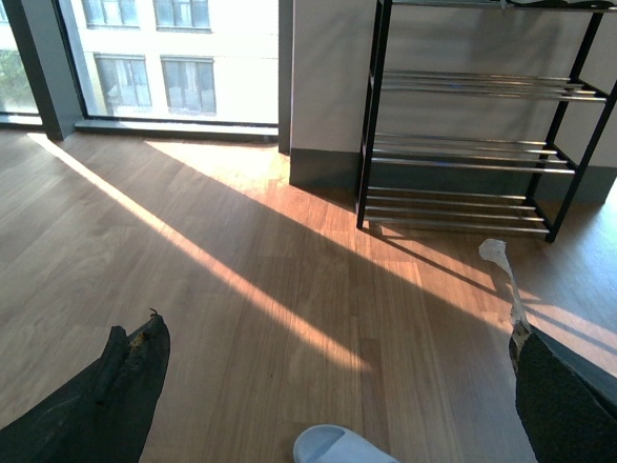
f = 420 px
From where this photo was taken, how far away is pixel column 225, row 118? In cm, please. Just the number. 168.8
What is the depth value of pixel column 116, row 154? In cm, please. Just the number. 150.3
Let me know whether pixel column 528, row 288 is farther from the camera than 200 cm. No
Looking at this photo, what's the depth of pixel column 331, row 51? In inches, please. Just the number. 43.8
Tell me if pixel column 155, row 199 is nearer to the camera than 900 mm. No
